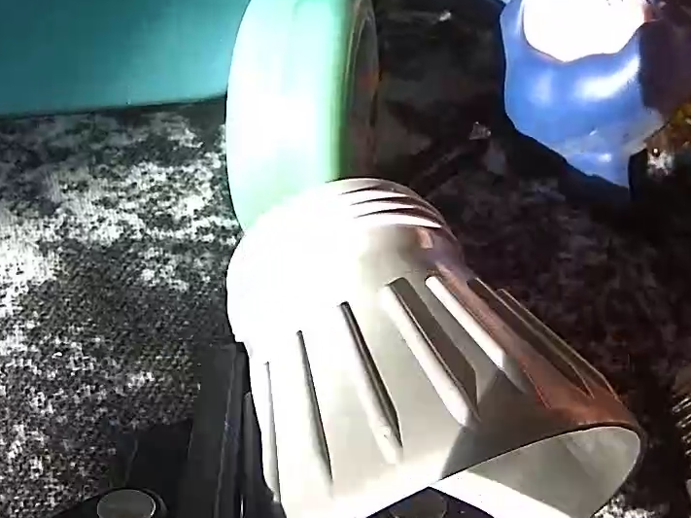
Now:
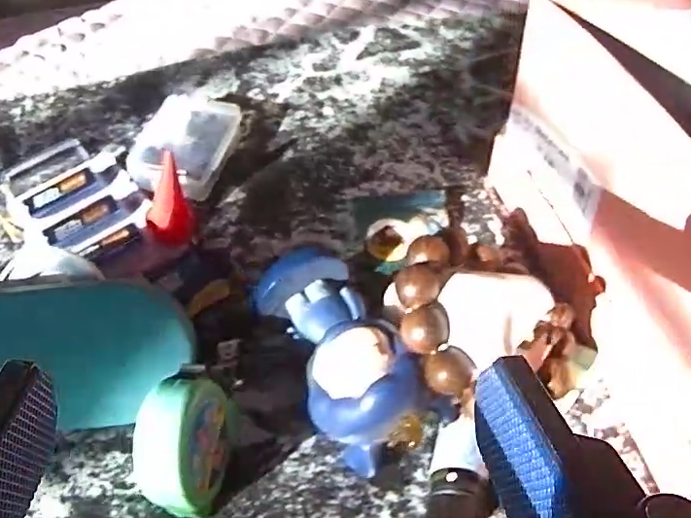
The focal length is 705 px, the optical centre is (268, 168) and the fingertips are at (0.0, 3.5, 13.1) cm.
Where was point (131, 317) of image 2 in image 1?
out of view
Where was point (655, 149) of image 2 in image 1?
out of view
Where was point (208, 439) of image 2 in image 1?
[366, 95]
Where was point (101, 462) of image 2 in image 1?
[122, 180]
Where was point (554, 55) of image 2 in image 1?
out of view
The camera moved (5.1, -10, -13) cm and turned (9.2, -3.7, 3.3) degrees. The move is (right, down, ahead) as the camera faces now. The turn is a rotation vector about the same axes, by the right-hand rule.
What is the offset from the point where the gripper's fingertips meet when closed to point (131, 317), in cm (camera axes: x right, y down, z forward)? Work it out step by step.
Match in image 1: out of view, so can't triangulate
Depth ≈ 28.5 cm
Right of the camera ≈ -5.7 cm
Down from the camera ≈ 6.2 cm
Offset = (right, down, depth) - fingertips = (-5.7, 6.2, 28.5) - (0.0, 3.5, 13.1) = (-5.7, 2.7, 15.4) cm
Between the fingers? no
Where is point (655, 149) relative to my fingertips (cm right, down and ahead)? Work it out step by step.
Match in image 1: out of view, so can't triangulate
Depth ≈ 26.3 cm
Right of the camera ≈ 16.2 cm
Down from the camera ≈ -0.8 cm
Offset = (right, down, depth) - fingertips = (16.2, -0.8, 26.3) - (0.0, 3.5, 13.1) = (16.2, -4.3, 13.2) cm
Between the fingers? no
